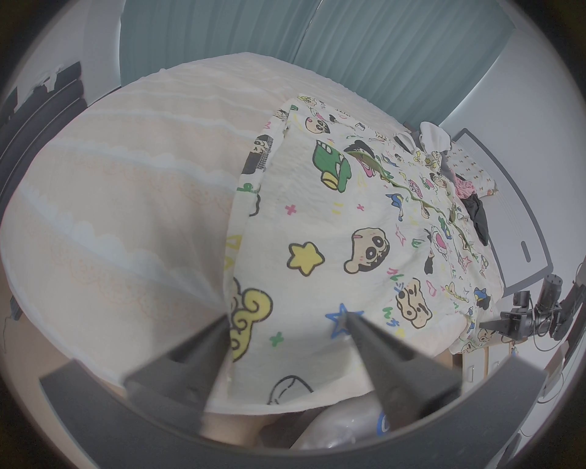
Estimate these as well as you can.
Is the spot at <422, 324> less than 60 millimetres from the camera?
nope
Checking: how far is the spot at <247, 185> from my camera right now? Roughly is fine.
approximately 114 millimetres
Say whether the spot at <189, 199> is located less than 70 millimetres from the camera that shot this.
nope
